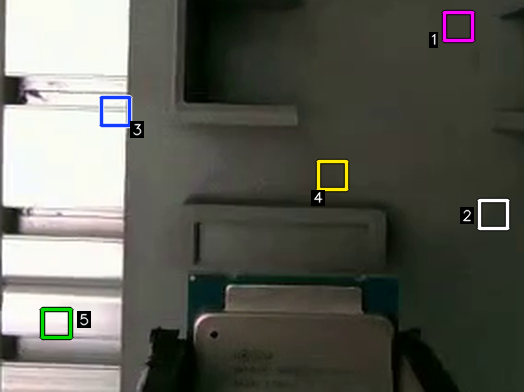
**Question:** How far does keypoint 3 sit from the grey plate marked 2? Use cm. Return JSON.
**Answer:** {"result_cm": 12}

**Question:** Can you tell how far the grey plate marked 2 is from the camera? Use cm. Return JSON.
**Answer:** {"result_cm": 22}

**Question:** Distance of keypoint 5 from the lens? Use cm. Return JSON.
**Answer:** {"result_cm": 23}

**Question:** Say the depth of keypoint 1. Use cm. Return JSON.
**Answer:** {"result_cm": 21}

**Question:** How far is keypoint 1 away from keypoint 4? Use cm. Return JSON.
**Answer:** {"result_cm": 6}

